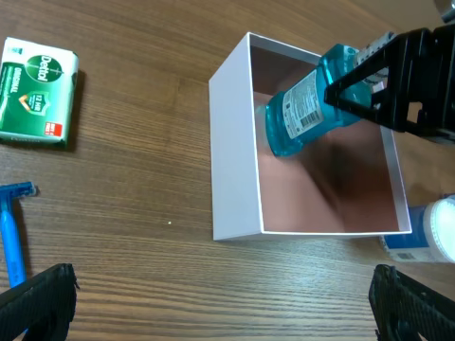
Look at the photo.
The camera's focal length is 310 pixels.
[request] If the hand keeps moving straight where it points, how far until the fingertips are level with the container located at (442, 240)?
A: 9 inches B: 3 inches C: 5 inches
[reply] A
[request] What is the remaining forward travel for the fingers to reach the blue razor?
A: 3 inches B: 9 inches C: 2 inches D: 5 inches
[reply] D
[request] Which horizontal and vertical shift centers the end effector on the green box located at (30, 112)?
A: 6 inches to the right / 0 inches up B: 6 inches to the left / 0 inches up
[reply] B
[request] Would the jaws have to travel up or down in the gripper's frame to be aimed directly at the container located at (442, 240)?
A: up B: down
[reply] B
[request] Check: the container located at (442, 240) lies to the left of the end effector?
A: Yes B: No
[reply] B
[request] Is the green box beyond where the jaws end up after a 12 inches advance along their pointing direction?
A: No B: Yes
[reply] A
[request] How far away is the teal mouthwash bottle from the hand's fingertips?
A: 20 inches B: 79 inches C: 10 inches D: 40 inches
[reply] C
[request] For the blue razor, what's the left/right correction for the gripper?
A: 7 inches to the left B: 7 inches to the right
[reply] A
